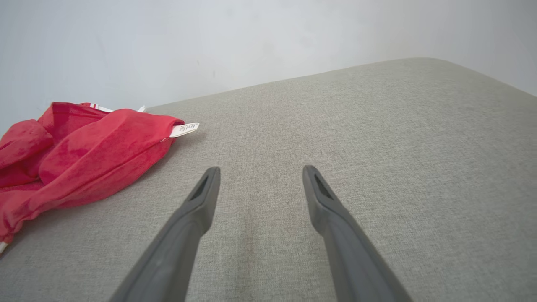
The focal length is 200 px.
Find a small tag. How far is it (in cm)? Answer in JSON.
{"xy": [187, 128], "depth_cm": 23.9}
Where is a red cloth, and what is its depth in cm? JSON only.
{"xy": [75, 175], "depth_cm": 18.1}
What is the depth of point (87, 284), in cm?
14.9
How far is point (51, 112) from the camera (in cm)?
24.7
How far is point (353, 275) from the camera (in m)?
0.06
